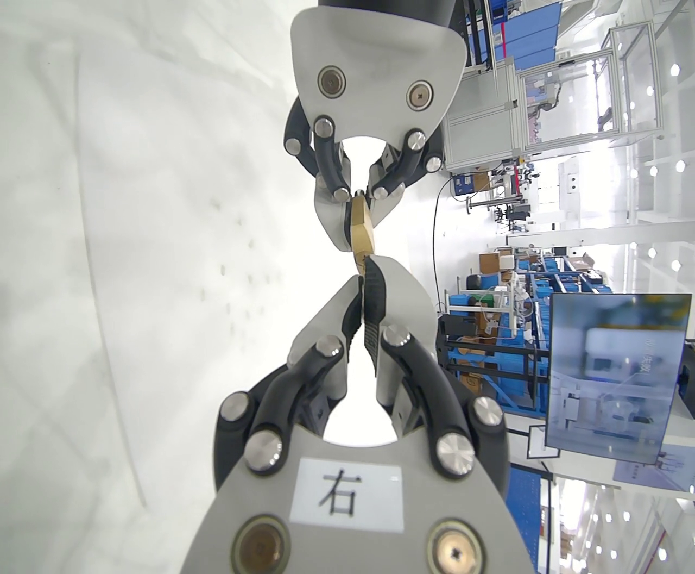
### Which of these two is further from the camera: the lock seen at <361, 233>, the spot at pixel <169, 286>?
spot at pixel <169, 286>

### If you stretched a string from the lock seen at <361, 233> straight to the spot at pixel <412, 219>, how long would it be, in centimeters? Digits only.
236.2

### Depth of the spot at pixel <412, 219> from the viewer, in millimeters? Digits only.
2396

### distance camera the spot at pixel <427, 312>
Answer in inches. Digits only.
3.9

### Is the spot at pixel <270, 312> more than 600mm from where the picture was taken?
no

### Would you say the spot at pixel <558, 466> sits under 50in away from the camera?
no

